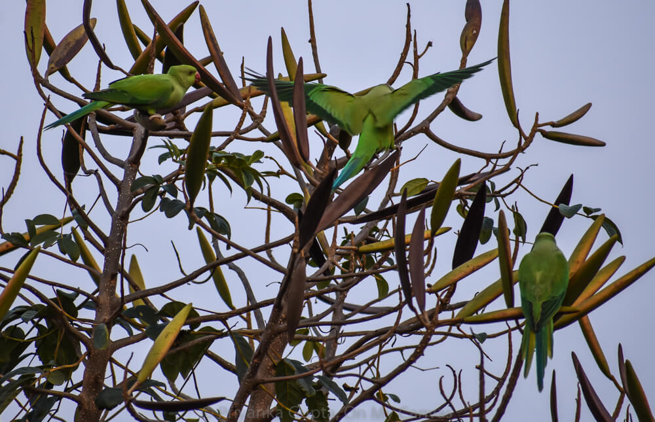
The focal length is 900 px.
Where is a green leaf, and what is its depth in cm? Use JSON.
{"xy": [287, 386], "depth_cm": 191.0}
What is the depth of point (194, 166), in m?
1.475
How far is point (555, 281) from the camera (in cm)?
142.4
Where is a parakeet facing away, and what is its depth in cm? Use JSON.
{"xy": [366, 110], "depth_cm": 169.7}
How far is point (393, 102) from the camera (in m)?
1.674
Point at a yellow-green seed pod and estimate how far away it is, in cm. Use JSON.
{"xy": [198, 154], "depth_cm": 145.7}
